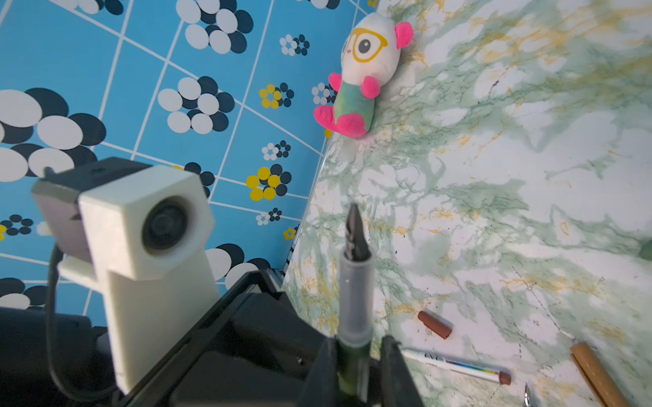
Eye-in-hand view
range delta point <126, 150> minus point <144, 305>: 37.7cm.
point <607, 180> to point <81, 236> straight line: 34.2cm.
estimated depth of point <514, 263>: 25.4cm.
point-to-point distance point <144, 305>–point <177, 241>: 2.8cm.
